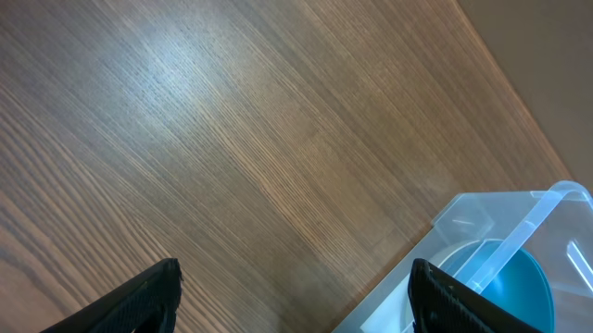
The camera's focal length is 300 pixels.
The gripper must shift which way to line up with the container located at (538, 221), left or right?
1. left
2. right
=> 2
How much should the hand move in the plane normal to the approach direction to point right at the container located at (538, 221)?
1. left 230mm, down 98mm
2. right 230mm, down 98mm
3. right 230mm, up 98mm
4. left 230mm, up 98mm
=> 2
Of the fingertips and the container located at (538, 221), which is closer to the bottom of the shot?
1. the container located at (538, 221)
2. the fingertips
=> 2
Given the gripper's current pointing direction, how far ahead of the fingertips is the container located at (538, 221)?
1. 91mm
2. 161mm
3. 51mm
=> 2
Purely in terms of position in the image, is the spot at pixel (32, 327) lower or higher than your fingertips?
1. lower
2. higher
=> 1
